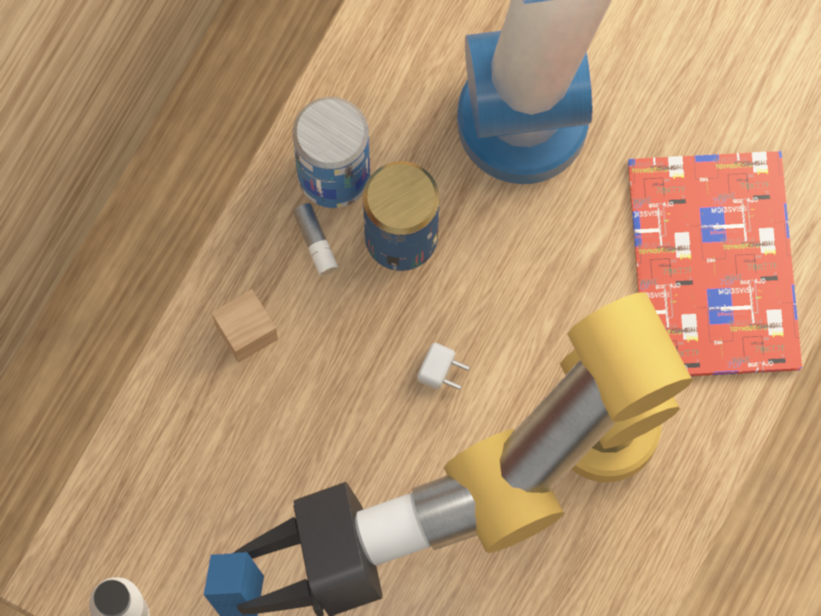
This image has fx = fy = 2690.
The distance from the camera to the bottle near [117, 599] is 2.24 m.
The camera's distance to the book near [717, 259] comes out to 2.42 m.
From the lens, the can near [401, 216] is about 2.31 m away.
